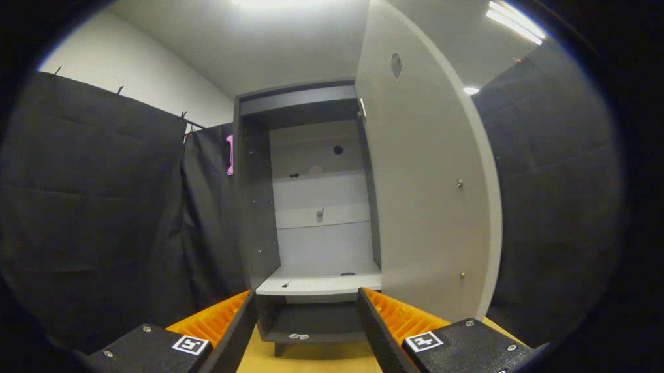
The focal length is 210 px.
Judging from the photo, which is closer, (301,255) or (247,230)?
(247,230)

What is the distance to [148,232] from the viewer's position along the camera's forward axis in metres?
0.736

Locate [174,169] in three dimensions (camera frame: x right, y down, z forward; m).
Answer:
(-0.910, -0.138, 1.004)

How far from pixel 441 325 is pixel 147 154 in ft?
4.207

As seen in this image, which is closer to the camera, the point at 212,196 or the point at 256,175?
the point at 256,175

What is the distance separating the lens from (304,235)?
778 mm

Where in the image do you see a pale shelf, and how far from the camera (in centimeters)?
(318, 282), 54.5 centimeters

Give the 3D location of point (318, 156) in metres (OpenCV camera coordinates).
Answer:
(-0.049, -0.136, 0.825)

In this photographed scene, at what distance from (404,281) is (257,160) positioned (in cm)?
57.2

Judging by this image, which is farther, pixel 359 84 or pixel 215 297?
pixel 215 297

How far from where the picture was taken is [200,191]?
3.318 ft

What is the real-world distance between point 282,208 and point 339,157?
31.5cm

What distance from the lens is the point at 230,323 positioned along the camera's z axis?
83 millimetres

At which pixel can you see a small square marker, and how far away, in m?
(190, 344), 0.049 m

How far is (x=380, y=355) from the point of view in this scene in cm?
7.4

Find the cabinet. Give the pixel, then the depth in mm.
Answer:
(307,219), 787 mm

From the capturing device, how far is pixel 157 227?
0.804m

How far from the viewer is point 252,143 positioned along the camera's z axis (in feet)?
2.070

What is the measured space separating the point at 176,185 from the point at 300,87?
3.241 feet

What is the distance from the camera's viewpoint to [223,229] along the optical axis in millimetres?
977
